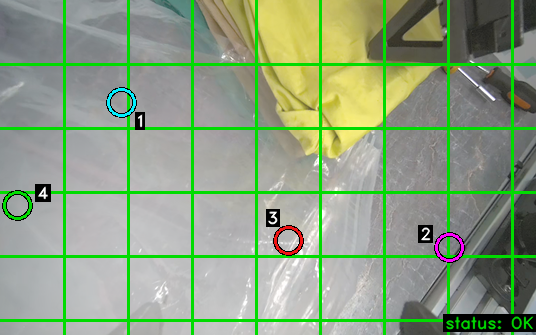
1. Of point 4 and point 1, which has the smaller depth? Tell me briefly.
Point 4, it seems.
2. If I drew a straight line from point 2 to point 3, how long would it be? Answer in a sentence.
I get 20.7 cm.
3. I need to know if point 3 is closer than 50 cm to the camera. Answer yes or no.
Yes
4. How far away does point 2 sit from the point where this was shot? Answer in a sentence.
The camera is 29.4 cm from point 2.
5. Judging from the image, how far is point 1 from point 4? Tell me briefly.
roughly 12.8 cm
